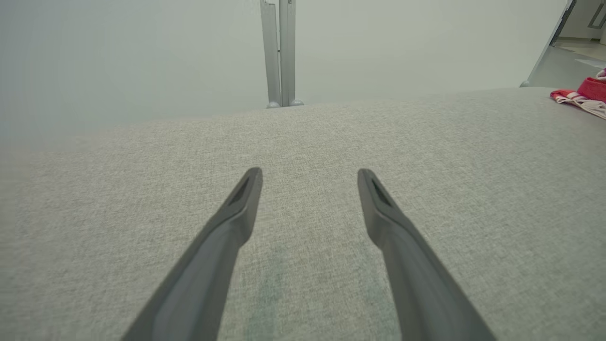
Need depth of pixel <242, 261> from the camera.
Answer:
12.8 cm
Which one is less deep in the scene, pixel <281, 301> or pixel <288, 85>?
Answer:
pixel <281, 301>
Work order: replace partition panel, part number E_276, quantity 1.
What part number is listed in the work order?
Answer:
E_276
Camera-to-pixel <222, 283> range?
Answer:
6.7 cm
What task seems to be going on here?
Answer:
Unclear; possibly handling cloth
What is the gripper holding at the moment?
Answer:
Nothing
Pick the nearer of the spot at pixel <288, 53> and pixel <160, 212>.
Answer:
pixel <160, 212>
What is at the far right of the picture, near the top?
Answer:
A red and white cloth item
